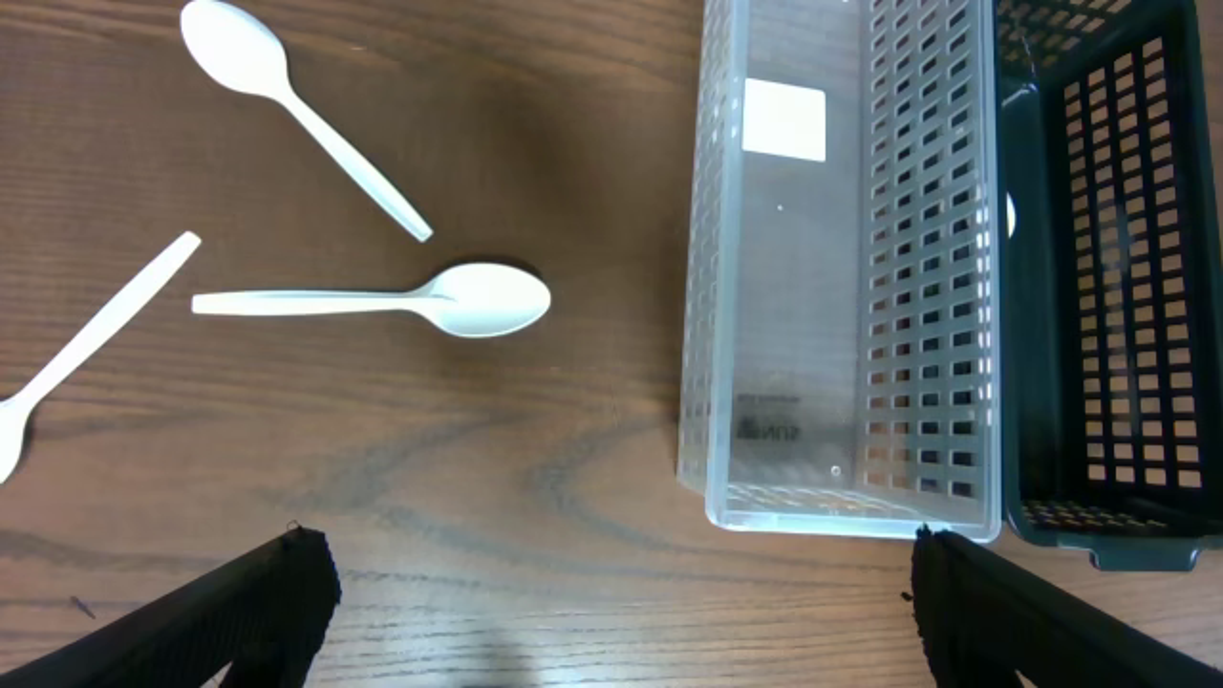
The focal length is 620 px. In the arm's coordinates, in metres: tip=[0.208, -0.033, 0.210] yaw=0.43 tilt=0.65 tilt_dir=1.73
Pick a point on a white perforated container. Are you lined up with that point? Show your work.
White perforated container: pixel (837, 423)
Going straight down, the gripper lands at: (524, 482)
Gap right in the image ≈ 0.171 m
Gap up in the image ≈ 0.033 m
Image right, in the arm's axes = (cos(yaw), sin(yaw)) = (cos(0.43), sin(0.43)) = (0.909, 0.417)
Image up, in the arm's axes = (-sin(yaw), cos(yaw)) = (-0.417, 0.909)
Move = gap right × image right + gap up × image up = 0.171 × (0.909, 0.417) + 0.033 × (-0.417, 0.909) = (0.142, 0.101) m
Goal = tip + move = (0.208, -0.033) + (0.142, 0.101) = (0.350, 0.068) m
Length of the move = √(0.142² + 0.101²) = 0.174 m
Lined up (within 0.02 m)? 0.174 ≥ 0.02, so no
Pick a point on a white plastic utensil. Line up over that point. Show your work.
White plastic utensil: pixel (482, 299)
Going straight down, the gripper lands at: (524, 482)
Gap right in the image ≈ -0.024 m
Gap up in the image ≈ 0.089 m
Image right, in the arm's axes = (cos(yaw), sin(yaw)) = (cos(0.43), sin(0.43)) = (0.909, 0.417)
Image up, in the arm's axes = (-sin(yaw), cos(yaw)) = (-0.417, 0.909)
Move = gap right × image right + gap up × image up = -0.024 × (0.909, 0.417) + 0.089 × (-0.417, 0.909) = (-0.059, 0.071) m
Goal = tip + move = (0.208, -0.033) + (-0.059, 0.071) = (0.149, 0.038) m
Length of the move = √((-0.059)² + 0.071²) = 0.092 m
Lined up before moving (within 0.02 m)? 0.092 ≥ 0.02, so no
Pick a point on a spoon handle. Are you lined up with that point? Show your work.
Spoon handle: pixel (358, 169)
Going straight down, the gripper lands at: (524, 482)
Gap right in the image ≈ -0.089 m
Gap up in the image ≈ 0.154 m
Image right, in the arm's axes = (cos(yaw), sin(yaw)) = (cos(0.43), sin(0.43)) = (0.909, 0.417)
Image up, in the arm's axes = (-sin(yaw), cos(yaw)) = (-0.417, 0.909)
Move = gap right × image right + gap up × image up = -0.089 × (0.909, 0.417) + 0.154 × (-0.417, 0.909) = (-0.145, 0.103) m
Goal = tip + move = (0.208, -0.033) + (-0.145, 0.103) = (0.063, 0.070) m
Length of the move = √((-0.145)² + 0.103²) = 0.178 m
Lined up (within 0.02 m)? 0.178 ≥ 0.02, so no
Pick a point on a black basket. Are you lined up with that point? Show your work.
Black basket: pixel (1111, 251)
Going straight down, the gripper lands at: (524, 482)
Gap right in the image ≈ 0.323 m
Gap up in the image ≈ 0.130 m
Image right, in the arm's axes = (cos(yaw), sin(yaw)) = (cos(0.43), sin(0.43)) = (0.909, 0.417)
Image up, in the arm's axes = (-sin(yaw), cos(yaw)) = (-0.417, 0.909)
Move = gap right × image right + gap up × image up = 0.323 × (0.909, 0.417) + 0.130 × (-0.417, 0.909) = (0.239, 0.253) m
Goal = tip + move = (0.208, -0.033) + (0.239, 0.253) = (0.447, 0.220) m
Length of the move = √(0.239² + 0.253²) = 0.348 m
Lined up (within 0.02 m)? 0.348 ≥ 0.02, so no
